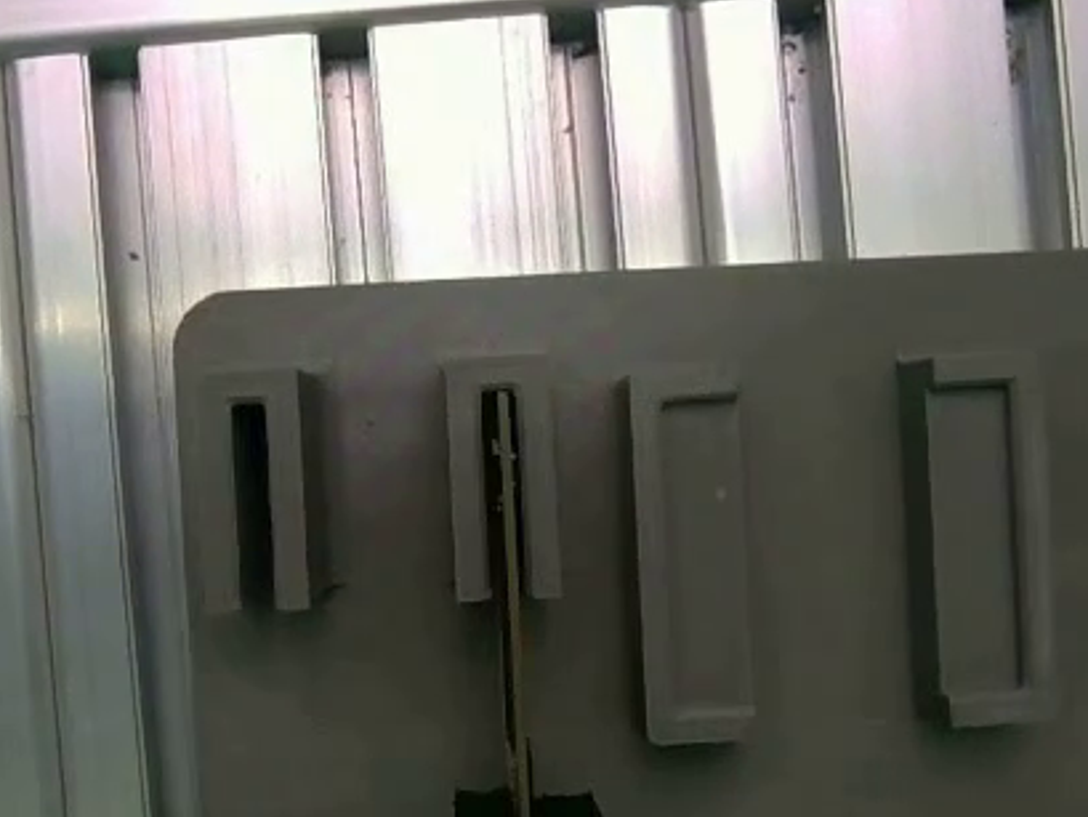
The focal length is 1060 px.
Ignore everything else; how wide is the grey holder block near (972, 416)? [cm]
Around 2.0 cm, I'd say.
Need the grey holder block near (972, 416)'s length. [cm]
About 5.7 cm, I think.
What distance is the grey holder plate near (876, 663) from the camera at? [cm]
I'd estimate 17.2 cm.
